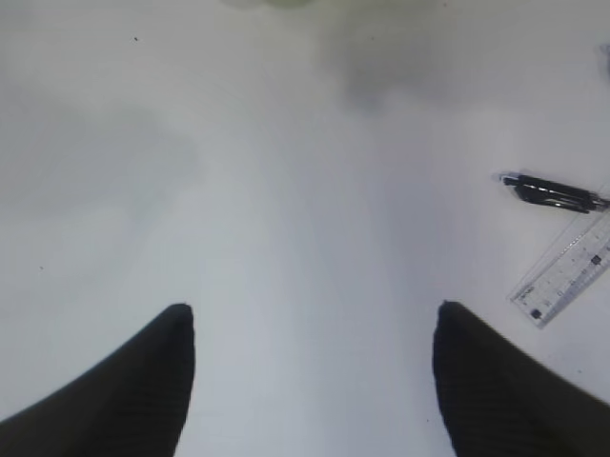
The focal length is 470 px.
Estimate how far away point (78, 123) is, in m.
0.30
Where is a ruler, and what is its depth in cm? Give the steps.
Pixel: (547, 292)
Edges: (560, 255), (587, 286)
Span in the image = sqrt((587 - 560)**2 + (286 - 255)**2) = 41 px
Actual span ~ 2.7 cm
Depth = focal length * actual span / span in the image = 470 * 2.7 / 41 = 31.0 cm
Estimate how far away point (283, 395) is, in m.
0.31
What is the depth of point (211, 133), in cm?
29.9
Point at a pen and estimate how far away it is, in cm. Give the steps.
Pixel: (537, 190)
Edges: (551, 206), (557, 183)
Span in the image = sqrt((557 - 551)**2 + (206 - 183)**2) = 24 px
Actual span ~ 1.5 cm
Depth = focal length * actual span / span in the image = 470 * 1.5 / 24 = 29.4 cm
